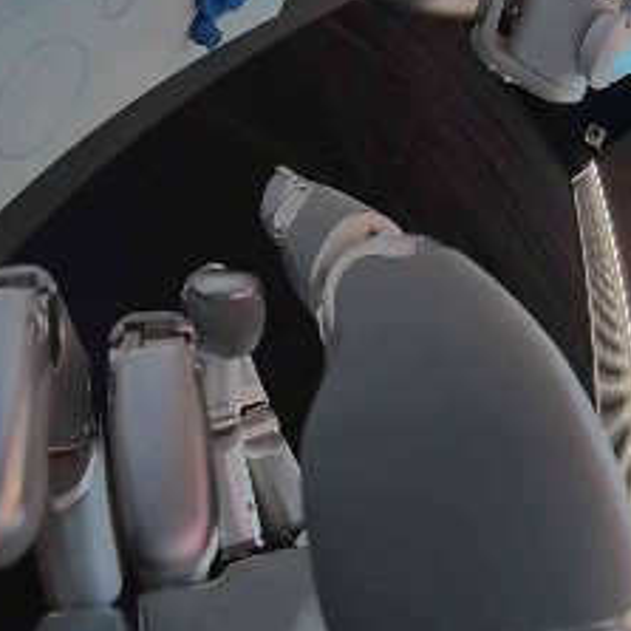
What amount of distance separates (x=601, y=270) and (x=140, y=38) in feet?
7.501

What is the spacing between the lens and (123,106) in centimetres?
24.5

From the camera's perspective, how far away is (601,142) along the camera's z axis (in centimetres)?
219.0

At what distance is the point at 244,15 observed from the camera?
12.69 inches

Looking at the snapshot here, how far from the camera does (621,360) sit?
137.4 centimetres

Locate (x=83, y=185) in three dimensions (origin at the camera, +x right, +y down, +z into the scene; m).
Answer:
(-0.194, -0.087, 0.277)

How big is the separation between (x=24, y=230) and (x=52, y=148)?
0.069 meters

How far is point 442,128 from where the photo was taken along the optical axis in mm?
1491

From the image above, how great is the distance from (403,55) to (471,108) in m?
0.461

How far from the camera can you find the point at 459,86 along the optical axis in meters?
1.761

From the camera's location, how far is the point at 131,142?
0.309 m

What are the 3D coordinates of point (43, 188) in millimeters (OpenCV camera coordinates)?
(-196, -74, 229)

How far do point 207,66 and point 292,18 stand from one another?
0.586ft

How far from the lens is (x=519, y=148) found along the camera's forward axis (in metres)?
1.934

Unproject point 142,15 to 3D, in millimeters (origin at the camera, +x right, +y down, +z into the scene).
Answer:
(-109, -150, 196)

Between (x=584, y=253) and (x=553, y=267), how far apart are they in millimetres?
520

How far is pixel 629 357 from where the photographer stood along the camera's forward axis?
1340 mm

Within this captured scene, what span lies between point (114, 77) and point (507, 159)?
2005 mm
